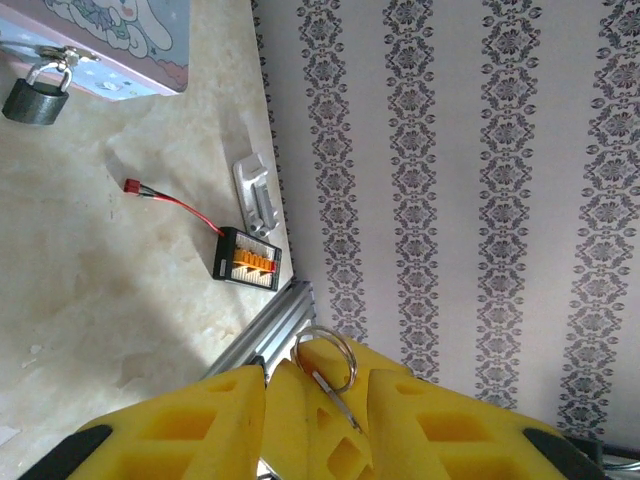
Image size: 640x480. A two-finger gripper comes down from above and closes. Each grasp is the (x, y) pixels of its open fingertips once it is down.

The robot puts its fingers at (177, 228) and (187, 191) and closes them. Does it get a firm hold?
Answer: Yes

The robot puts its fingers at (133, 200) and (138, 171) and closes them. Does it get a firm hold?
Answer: No

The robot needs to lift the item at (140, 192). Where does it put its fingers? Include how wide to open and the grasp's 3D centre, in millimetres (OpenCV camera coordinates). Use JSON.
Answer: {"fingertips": [[172, 217], [177, 191]], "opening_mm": 28, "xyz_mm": [-145, -40, 411]}

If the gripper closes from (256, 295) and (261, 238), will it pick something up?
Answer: Yes

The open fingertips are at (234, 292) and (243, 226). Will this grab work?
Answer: Yes

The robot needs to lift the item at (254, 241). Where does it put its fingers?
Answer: [[235, 290], [246, 230]]

